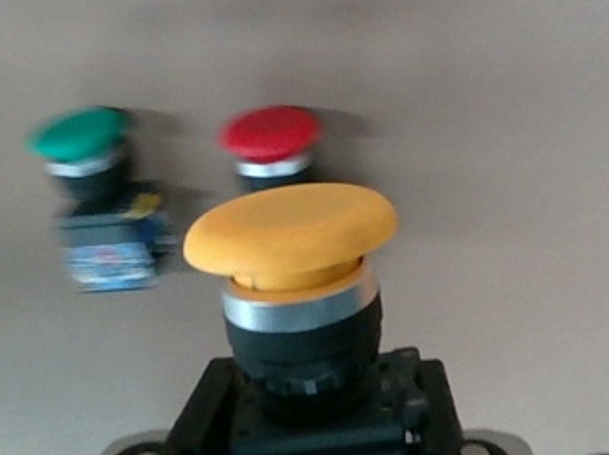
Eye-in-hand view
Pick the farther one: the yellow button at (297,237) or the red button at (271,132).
the red button
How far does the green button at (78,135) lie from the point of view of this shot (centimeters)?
29.6 centimeters
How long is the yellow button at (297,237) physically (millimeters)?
38 millimeters
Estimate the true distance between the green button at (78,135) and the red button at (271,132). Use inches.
3.3 inches
